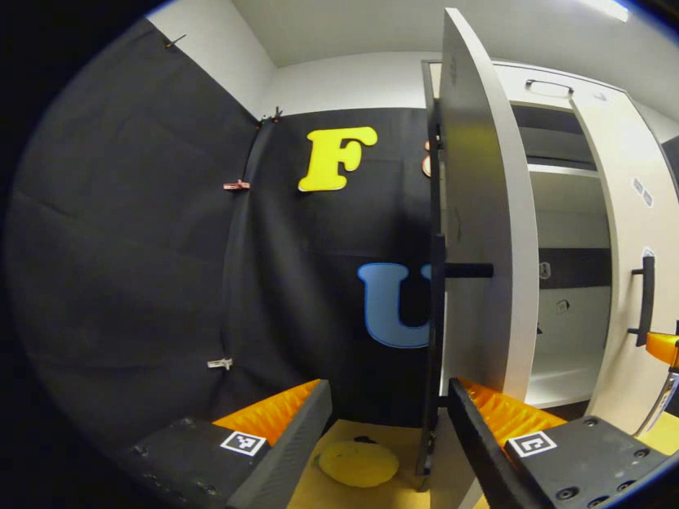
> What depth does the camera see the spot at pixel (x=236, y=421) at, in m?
0.084m
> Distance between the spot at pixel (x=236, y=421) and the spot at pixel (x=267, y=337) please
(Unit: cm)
87.7cm
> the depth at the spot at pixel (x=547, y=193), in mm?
396mm
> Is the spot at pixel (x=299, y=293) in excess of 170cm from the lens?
no
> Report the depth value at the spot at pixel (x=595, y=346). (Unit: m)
0.386m
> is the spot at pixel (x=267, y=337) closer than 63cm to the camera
no
